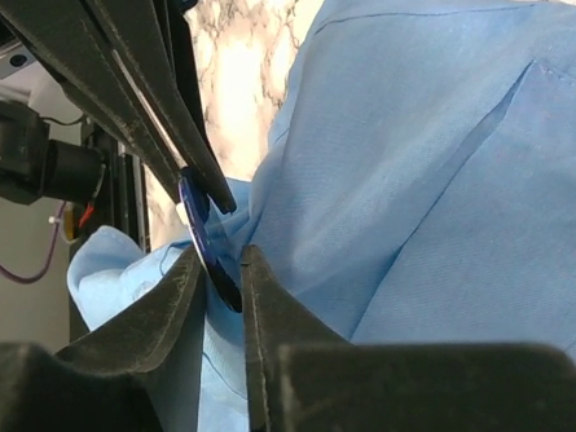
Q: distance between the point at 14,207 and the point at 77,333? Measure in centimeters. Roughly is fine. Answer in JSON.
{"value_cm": 31}
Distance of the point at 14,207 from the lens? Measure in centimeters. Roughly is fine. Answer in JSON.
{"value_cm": 74}
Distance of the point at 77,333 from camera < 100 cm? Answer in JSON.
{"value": true}
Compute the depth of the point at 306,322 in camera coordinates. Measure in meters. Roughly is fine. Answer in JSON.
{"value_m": 0.09}
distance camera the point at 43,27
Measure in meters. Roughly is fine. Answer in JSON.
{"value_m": 0.12}
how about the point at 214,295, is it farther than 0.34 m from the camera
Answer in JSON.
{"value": false}
